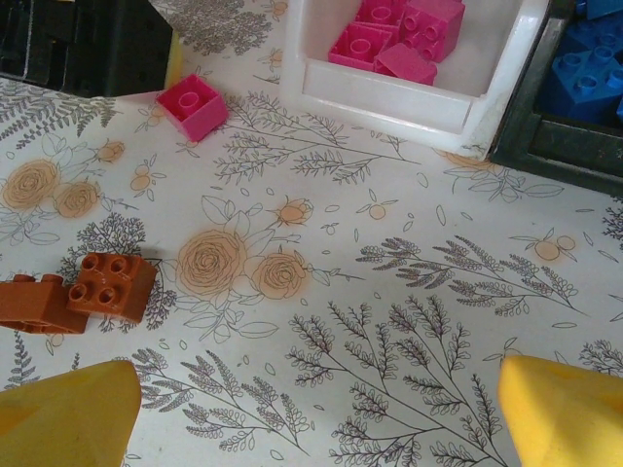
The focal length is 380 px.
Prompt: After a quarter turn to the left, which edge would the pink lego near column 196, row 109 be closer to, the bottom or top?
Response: bottom

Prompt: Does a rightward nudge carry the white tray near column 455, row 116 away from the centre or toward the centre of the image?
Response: away from the centre

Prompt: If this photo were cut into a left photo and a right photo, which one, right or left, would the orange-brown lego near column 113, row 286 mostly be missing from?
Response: right

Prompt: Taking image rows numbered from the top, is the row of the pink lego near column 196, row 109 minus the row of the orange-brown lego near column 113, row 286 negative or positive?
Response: negative

